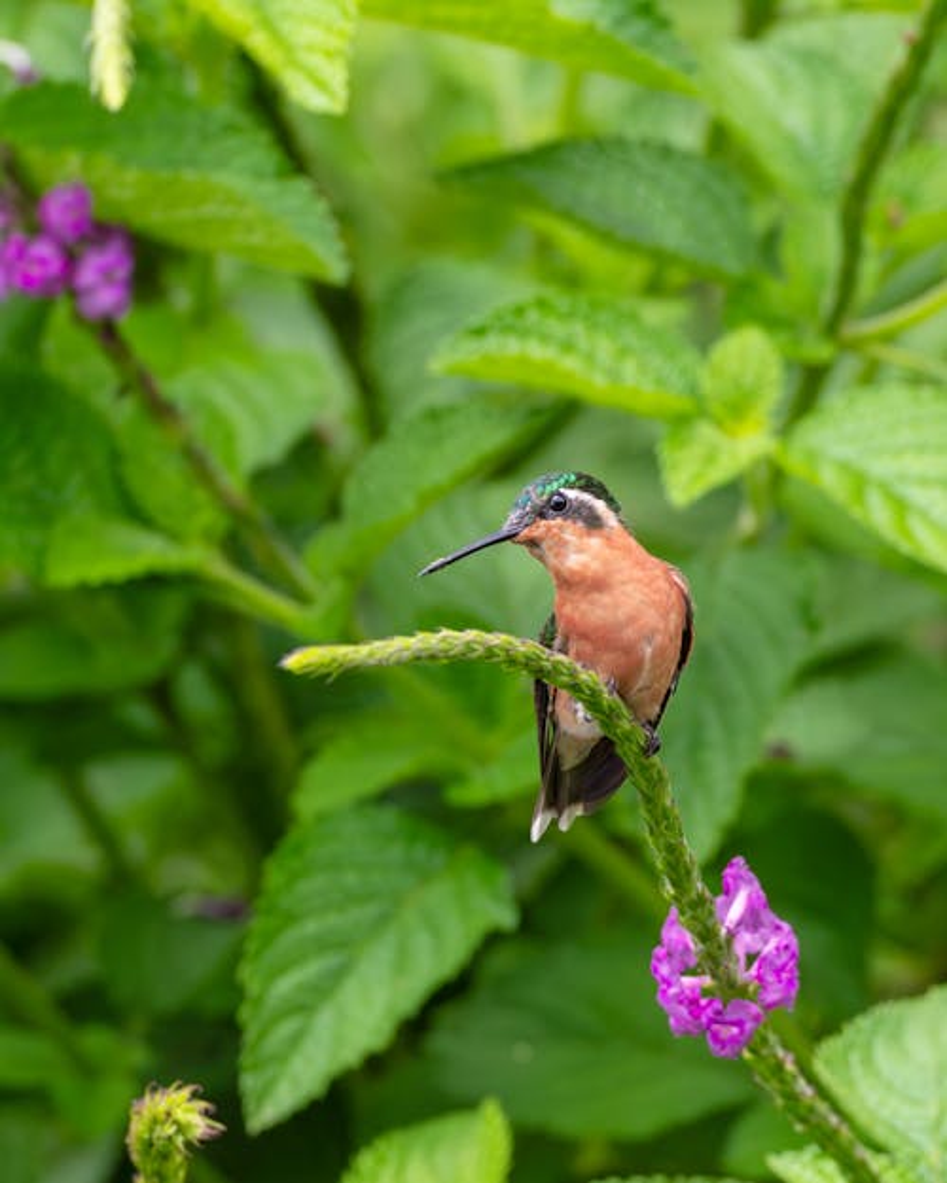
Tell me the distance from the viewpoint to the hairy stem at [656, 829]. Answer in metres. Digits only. 0.524
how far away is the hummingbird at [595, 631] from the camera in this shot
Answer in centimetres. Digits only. 54.0
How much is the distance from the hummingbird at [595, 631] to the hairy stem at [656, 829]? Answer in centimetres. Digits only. 4.0
